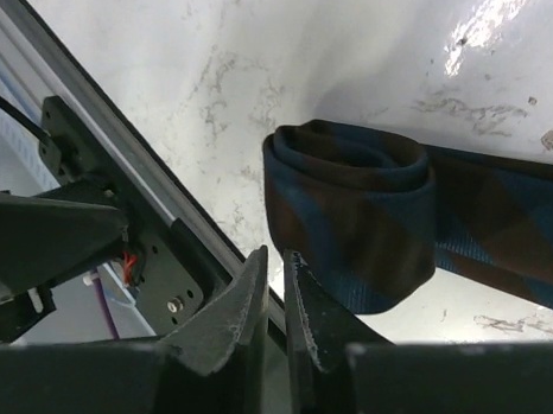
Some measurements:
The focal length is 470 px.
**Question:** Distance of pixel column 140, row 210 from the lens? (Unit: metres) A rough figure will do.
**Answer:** 0.32 metres

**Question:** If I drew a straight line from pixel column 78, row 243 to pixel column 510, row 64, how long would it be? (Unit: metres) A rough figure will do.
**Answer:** 0.18 metres

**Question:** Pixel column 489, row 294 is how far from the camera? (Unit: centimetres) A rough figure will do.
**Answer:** 19 centimetres

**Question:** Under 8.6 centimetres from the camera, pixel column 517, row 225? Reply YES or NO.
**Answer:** NO

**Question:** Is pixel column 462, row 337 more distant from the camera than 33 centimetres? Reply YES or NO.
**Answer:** NO

